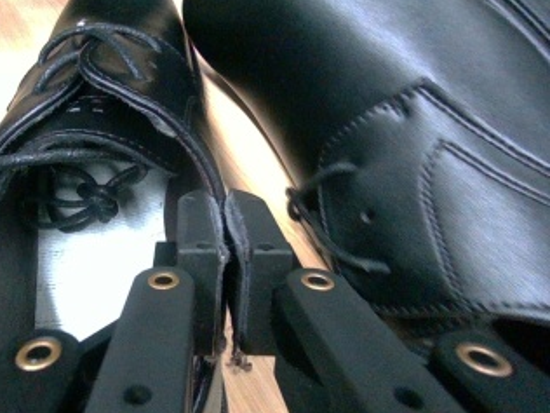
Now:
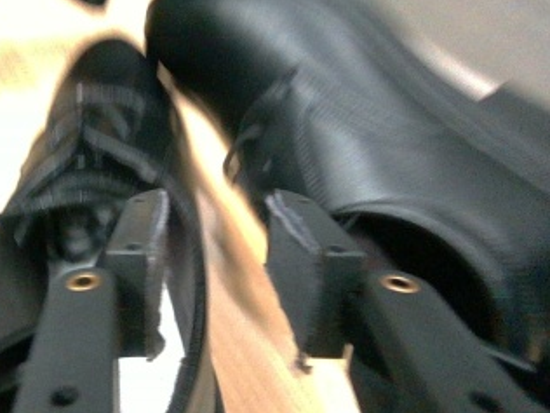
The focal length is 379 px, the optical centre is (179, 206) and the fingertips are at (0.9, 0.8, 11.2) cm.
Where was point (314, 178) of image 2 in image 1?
[444, 252]
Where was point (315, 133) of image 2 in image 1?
[449, 185]
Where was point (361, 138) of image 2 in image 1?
[520, 207]
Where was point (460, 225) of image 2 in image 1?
out of view
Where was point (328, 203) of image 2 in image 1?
[469, 292]
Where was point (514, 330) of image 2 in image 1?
out of view
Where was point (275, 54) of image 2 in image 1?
[386, 58]
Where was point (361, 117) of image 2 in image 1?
[519, 174]
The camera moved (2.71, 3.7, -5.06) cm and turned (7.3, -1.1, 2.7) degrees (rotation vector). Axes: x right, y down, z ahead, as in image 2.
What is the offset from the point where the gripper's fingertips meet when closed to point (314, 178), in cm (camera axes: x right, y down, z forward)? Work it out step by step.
Match in image 1: (444, 252)
Lens distortion: small
Corrected for the turn = (444, 252) rotated by (-7.3, 1.1, -2.7) degrees = (464, 290)
Shift in x = 464 - 314 = 150 px
Pixels from centre = 464 - 179 = 285 px
Depth = (focal length * move right - pixels from centre * move ahead) / shift = (379 * 2.71 - 285 * (-5.06)) / 150 = (1027.09 - (-1442.1)) / 150 = 2469.19 / 150 = 16.5 cm
Right of the camera = (x - centre x) * depth / focal length = (314 - 179) * 16.5 / 379 = 5.9 cm
Down from the camera = (y - centre y) * depth / focal length = (178 - 206) * 16.5 / 379 = -1.2 cm
From the fingertips = (right, down, depth) - fingertips = (5.9, -1.2, 16.5) - (0.9, 0.8, 11.2) = (5.0, -2.0, 5.3) cm
Would the fingertips close on that exact spot? no
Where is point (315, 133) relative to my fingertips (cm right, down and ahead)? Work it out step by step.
Match in image 1: (449, 185)
Lens distortion: small
Corrected for the turn = (449, 185) rotated by (-7.3, 1.1, -2.7) degrees = (460, 220)
Shift in x = 460 - 315 = 145 px
Pixels from centre = 460 - 179 = 281 px
Depth = (focal length * move right - pixels from centre * move ahead) / shift = (379 * 2.71 - 281 * (-5.06)) / 145 = (1027.09 - (-1421.86)) / 145 = 2448.95 / 145 = 16.9 cm
Right of the camera = (x - centre x) * depth / focal length = (315 - 179) * 16.9 / 379 = 6.1 cm
Down from the camera = (y - centre y) * depth / focal length = (133 - 206) * 16.9 / 379 = -3.3 cm
From the fingertips = (right, down, depth) - fingertips = (6.1, -3.3, 16.9) - (0.9, 0.8, 11.2) = (5.2, -4.1, 5.7) cm
Would the fingertips close on that exact spot? no
